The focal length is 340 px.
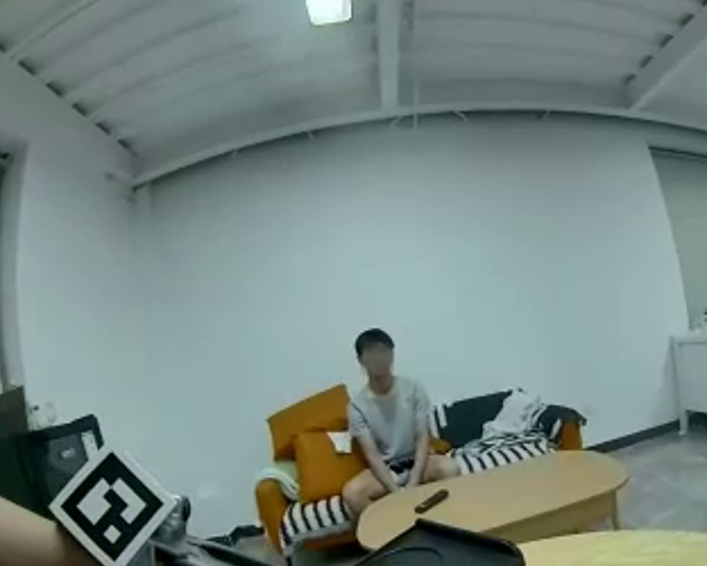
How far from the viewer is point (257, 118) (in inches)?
100.37

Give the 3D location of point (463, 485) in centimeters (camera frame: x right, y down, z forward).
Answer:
(39.8, 76.6, 110.3)

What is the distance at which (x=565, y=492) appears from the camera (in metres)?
0.80

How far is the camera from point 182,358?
7.965 feet

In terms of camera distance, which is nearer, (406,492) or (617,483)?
(617,483)

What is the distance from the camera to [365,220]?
2469mm

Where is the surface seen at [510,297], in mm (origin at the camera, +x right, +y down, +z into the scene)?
(1058, 58, 2214)

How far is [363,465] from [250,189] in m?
2.05

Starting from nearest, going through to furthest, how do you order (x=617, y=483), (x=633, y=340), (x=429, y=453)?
1. (x=617, y=483)
2. (x=429, y=453)
3. (x=633, y=340)

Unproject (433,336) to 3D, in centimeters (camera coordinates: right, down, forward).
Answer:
(52.1, 33.8, 222.0)

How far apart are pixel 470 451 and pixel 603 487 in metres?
0.98

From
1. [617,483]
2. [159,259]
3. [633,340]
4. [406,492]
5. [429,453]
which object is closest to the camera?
[617,483]

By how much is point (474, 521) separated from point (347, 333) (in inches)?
62.71

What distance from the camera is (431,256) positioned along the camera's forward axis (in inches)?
92.50

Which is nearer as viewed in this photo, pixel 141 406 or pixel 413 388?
pixel 413 388

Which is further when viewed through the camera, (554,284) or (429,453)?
(554,284)

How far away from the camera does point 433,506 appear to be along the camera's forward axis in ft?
3.25

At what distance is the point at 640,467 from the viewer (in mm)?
1444

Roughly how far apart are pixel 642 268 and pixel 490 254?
1.27 m

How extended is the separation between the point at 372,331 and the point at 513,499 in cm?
105.6

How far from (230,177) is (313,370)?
155.0 centimetres

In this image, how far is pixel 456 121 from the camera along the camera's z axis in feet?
8.50

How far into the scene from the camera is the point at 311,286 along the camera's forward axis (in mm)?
2409
